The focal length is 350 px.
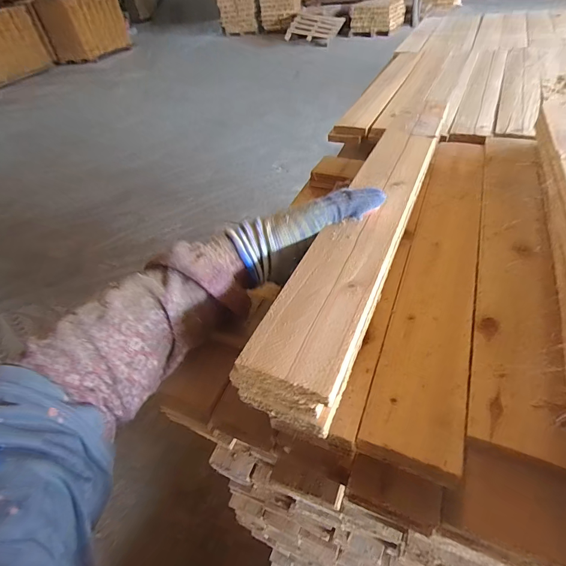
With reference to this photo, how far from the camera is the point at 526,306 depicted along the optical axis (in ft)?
0.967

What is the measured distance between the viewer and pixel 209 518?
1.760 m

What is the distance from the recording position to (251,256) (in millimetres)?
308

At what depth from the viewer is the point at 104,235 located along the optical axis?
442 mm

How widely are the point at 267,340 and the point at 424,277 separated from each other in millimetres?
183

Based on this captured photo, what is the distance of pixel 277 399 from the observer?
8.64 inches

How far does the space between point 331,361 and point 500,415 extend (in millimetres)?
122

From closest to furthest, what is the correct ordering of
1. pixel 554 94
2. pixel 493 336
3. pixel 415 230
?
pixel 493 336, pixel 415 230, pixel 554 94

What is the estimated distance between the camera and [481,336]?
0.277 metres

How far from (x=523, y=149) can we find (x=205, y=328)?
502 millimetres

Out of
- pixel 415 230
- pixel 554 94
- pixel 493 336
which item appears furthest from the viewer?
pixel 554 94

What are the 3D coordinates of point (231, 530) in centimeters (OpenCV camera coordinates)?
(-22.3, 106.4, 152.2)

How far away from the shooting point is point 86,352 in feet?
0.839

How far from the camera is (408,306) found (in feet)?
1.009

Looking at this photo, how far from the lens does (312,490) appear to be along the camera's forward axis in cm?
31.4

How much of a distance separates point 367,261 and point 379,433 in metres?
0.122

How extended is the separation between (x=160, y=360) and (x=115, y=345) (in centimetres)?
3.9

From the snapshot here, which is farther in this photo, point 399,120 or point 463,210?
point 399,120

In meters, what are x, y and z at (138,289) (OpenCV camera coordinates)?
(-0.113, 0.005, 0.278)

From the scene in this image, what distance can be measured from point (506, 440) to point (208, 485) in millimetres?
1976

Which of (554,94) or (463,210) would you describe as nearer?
(463,210)

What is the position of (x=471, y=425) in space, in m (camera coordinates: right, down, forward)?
(0.122, 0.092, 0.228)

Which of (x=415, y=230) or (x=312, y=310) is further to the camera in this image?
(x=415, y=230)
